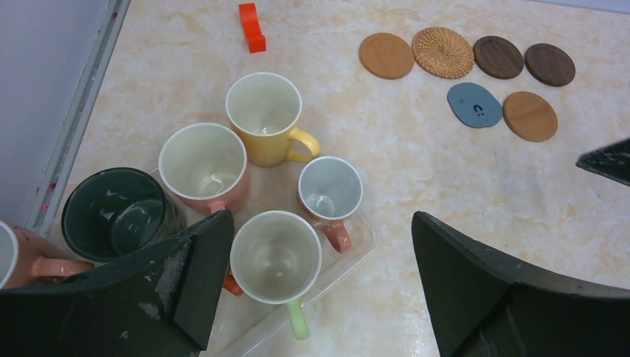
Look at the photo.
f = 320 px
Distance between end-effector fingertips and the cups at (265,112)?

roughly 287 mm

